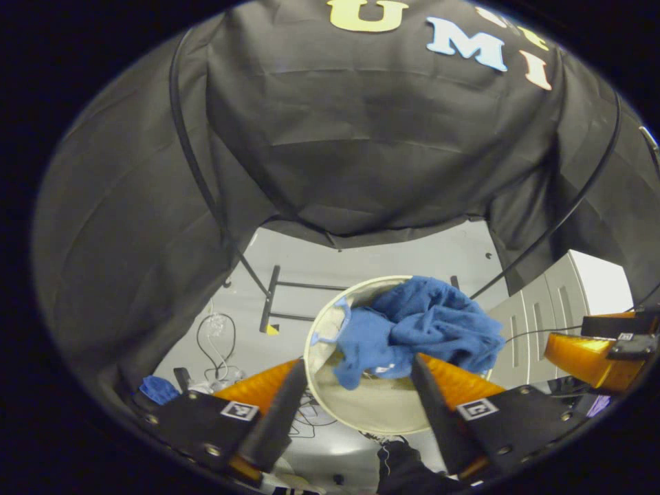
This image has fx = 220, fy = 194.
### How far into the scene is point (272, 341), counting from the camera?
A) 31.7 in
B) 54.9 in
A

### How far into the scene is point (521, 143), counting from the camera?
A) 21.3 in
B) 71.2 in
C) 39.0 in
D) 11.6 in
A

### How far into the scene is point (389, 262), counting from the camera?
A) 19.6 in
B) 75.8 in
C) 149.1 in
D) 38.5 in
D

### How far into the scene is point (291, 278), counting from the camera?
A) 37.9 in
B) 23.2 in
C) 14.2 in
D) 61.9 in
A

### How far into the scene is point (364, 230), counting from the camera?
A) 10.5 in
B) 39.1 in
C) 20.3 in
B

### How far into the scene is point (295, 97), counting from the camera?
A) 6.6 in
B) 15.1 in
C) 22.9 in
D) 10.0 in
C

